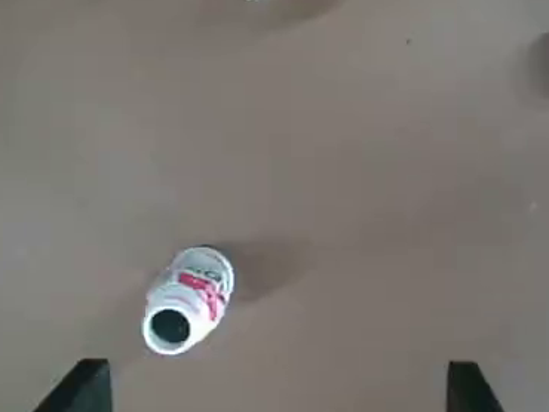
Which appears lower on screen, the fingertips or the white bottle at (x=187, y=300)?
The fingertips.
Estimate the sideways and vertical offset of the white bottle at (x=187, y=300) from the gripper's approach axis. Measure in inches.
Left by 3.4 in and down by 2.6 in.
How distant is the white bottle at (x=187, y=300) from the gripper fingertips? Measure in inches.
10.8 in.
